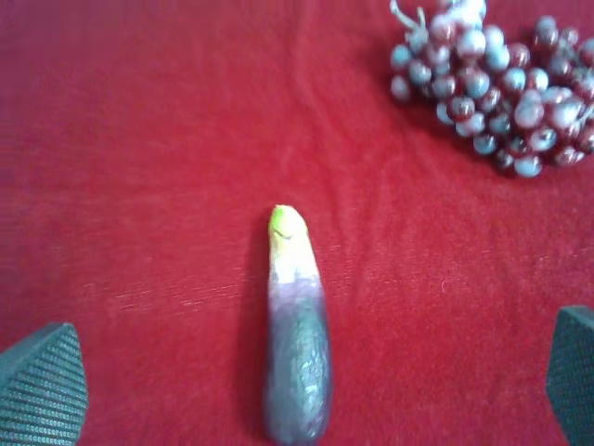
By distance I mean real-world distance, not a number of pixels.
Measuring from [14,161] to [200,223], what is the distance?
0.135m

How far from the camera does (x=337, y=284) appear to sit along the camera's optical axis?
395 millimetres

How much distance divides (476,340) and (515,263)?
0.064 meters

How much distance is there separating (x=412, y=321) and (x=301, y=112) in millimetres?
173

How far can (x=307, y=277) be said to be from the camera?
0.363 m

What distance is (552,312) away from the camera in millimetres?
404

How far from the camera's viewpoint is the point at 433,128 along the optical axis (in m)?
0.434

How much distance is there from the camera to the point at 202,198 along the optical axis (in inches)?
15.85

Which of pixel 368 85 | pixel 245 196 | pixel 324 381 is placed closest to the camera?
pixel 324 381

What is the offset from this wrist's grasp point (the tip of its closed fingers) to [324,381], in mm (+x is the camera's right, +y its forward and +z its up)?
(11, 221, -67)

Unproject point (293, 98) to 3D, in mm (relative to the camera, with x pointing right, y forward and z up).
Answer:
(-5, 429, 95)

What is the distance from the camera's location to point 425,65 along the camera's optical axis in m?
0.404

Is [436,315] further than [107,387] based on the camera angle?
Yes

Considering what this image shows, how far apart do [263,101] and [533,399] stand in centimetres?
28.3

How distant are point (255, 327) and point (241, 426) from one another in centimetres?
6.2

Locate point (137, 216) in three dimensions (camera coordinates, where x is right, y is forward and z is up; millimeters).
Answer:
(-113, 394, 5)

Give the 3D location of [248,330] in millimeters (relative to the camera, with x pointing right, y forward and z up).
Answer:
(-35, 381, -71)

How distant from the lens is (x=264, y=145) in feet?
1.369

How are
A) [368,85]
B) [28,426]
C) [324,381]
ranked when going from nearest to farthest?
1. [28,426]
2. [324,381]
3. [368,85]

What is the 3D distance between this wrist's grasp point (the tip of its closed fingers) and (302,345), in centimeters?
22.7

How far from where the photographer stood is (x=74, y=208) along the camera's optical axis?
39.2 centimetres

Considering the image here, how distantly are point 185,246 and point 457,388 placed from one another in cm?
20.8

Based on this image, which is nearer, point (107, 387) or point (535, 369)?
point (107, 387)

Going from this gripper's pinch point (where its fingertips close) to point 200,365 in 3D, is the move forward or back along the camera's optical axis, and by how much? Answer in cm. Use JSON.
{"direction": "forward", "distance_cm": 25.2}

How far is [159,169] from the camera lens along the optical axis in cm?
40.5

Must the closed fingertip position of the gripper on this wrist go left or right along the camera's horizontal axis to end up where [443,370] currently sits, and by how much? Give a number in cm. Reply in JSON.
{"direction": "right", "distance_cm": 9.3}

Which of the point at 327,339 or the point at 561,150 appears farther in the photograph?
the point at 561,150
